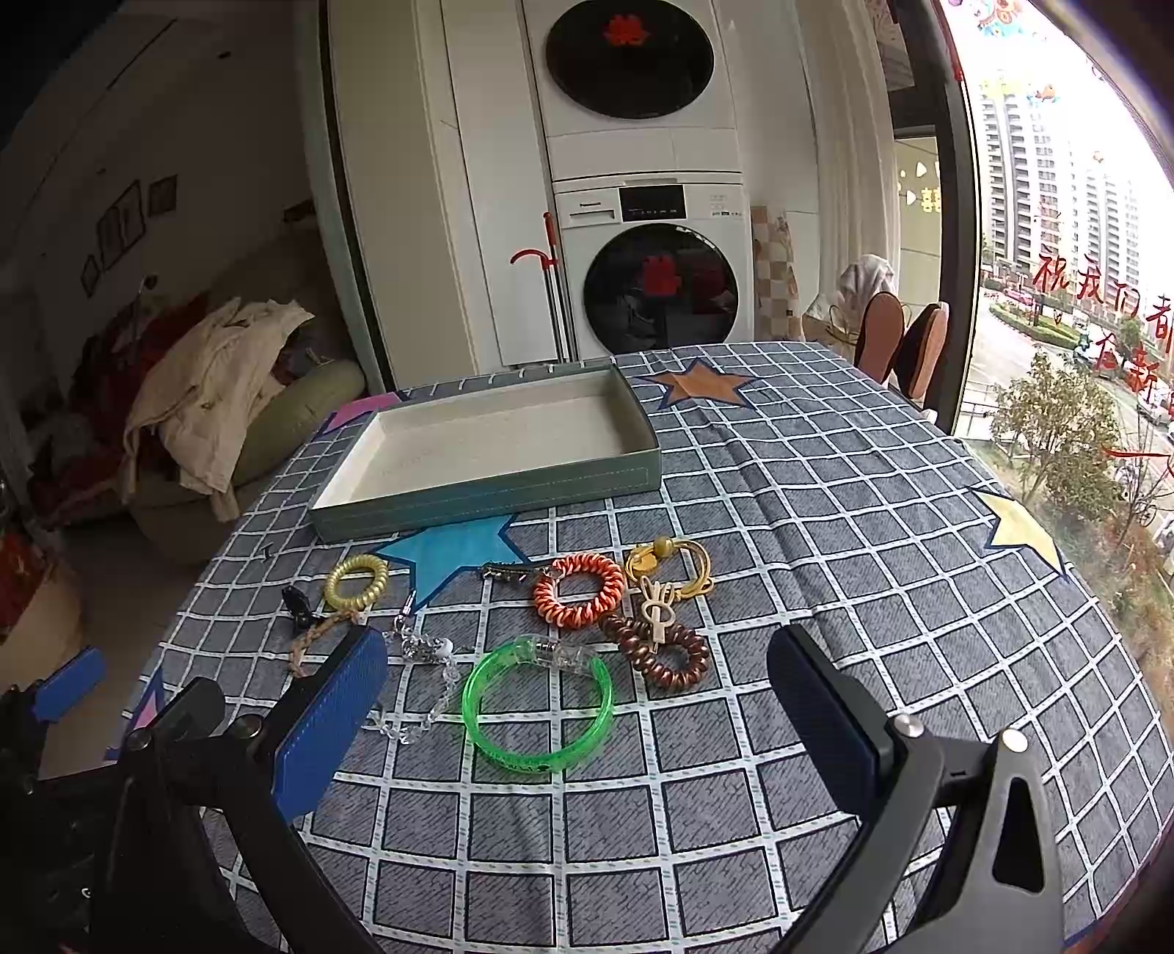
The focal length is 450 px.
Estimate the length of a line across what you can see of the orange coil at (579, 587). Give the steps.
True size ≈ 5.6 cm
Edges: (538, 612), (617, 565)
Size in the image = sqrt((617 - 538)^2 + (612 - 565)^2) = 92 px
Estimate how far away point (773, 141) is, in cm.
107.1
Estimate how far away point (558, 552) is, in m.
0.305
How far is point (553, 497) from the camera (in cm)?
34.2
